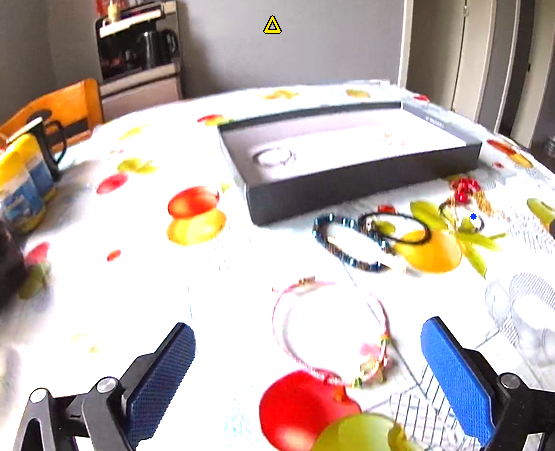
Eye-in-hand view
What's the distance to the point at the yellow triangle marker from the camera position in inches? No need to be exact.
Roughly 47 inches

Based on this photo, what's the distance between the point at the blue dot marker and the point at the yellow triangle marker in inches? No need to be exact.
Roughly 56 inches

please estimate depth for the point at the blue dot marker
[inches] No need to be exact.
Roughly 9 inches

